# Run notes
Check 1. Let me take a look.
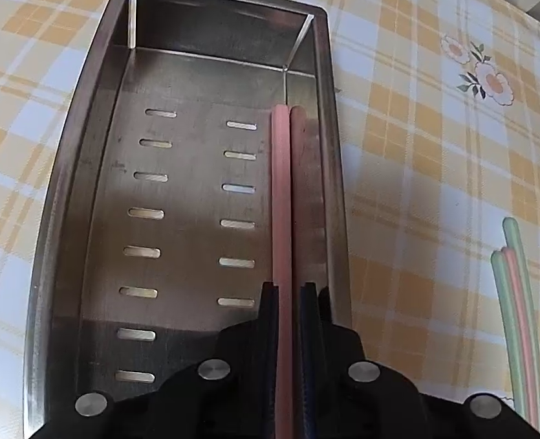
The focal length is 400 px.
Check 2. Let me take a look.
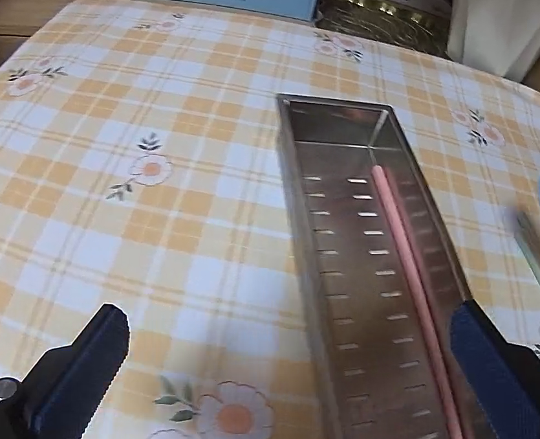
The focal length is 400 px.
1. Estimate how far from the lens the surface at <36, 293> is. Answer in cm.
approximately 21.1 cm
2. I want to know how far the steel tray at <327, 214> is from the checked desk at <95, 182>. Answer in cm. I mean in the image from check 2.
approximately 16.9 cm
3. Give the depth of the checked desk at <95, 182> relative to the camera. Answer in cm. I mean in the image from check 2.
approximately 26.7 cm
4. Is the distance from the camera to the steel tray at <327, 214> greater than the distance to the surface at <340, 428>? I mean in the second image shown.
yes
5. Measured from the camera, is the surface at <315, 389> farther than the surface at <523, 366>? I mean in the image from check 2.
yes
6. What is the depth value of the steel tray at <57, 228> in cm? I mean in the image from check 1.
approximately 10.7 cm
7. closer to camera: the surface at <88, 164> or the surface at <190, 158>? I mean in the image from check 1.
the surface at <88, 164>
